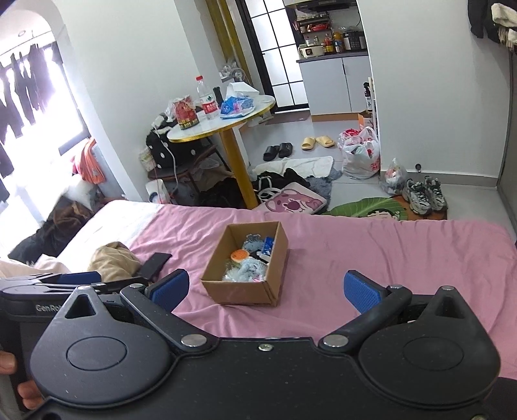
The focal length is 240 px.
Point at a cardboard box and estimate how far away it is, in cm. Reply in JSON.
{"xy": [223, 292], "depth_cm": 46.9}
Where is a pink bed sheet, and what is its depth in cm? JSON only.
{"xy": [424, 256], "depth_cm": 45.2}
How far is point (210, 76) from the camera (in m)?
1.467
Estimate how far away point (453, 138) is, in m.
1.010
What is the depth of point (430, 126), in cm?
104.4
